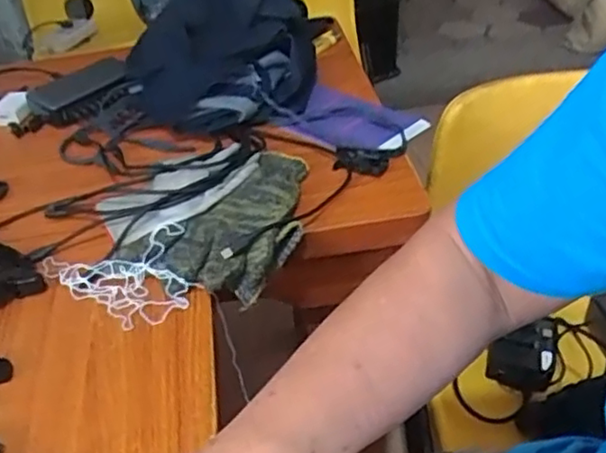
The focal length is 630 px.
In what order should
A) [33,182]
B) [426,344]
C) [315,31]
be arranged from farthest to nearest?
[315,31] → [33,182] → [426,344]

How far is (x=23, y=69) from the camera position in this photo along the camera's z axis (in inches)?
33.50

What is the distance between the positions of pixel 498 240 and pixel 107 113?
0.528 m

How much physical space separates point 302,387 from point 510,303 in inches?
5.50

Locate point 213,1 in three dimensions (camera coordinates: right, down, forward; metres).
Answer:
(-0.117, -0.293, 0.832)

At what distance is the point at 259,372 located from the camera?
928 millimetres

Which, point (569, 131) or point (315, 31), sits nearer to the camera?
point (569, 131)

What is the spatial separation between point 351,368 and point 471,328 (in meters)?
0.079

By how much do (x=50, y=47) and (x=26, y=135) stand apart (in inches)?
55.38

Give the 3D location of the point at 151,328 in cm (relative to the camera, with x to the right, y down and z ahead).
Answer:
(-11.4, 7.6, 46.6)

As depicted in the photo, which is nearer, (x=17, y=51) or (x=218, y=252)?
(x=218, y=252)

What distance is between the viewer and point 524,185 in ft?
1.053

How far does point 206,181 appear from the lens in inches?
22.46

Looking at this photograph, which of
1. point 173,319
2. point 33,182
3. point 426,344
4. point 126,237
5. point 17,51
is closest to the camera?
point 426,344

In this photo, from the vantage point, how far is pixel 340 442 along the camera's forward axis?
0.306 m

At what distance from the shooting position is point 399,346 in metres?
0.334

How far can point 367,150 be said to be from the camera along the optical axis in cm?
63.3

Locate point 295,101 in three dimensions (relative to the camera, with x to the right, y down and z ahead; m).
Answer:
(-0.009, -0.143, 0.730)

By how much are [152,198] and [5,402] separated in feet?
0.698

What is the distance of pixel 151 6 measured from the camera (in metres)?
2.694

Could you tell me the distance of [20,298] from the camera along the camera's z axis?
1.627 ft

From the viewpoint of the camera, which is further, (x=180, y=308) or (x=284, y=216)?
(x=284, y=216)

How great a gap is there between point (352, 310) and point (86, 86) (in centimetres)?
55.8
